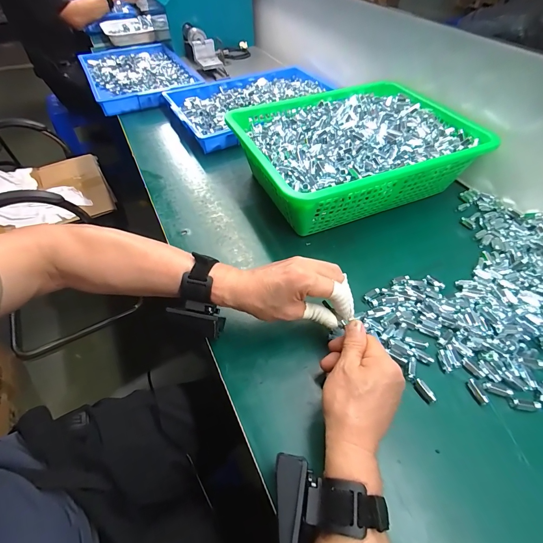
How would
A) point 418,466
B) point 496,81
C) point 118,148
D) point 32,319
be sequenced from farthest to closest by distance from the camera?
point 118,148
point 32,319
point 496,81
point 418,466

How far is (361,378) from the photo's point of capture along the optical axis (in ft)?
0.964

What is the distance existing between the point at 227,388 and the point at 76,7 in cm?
161.6

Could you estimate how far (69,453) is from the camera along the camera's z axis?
414 millimetres

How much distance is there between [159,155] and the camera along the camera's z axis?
701 millimetres

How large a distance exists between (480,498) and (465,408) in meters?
0.086

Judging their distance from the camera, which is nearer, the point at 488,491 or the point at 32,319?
the point at 488,491

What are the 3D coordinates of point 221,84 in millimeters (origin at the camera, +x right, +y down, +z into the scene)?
(-140, -522, 868)

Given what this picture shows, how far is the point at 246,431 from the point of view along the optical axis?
341mm

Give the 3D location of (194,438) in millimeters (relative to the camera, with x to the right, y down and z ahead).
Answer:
(-117, 253, 473)

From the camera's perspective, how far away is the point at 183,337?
1235 mm

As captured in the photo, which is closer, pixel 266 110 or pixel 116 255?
pixel 116 255

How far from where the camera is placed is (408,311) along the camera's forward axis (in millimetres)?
419

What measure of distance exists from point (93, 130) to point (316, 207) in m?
1.820

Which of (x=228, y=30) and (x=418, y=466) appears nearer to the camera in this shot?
(x=418, y=466)

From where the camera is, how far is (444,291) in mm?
449

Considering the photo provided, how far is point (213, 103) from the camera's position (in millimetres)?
817

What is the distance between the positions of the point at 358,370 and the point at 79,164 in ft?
4.255

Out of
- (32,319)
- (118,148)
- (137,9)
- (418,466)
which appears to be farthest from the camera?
(118,148)

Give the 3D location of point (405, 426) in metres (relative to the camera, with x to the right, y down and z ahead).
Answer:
(0.148, 0.171, 0.344)

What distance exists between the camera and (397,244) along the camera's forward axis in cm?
51.3

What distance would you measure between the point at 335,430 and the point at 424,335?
19.9 centimetres

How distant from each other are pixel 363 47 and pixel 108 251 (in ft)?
2.617
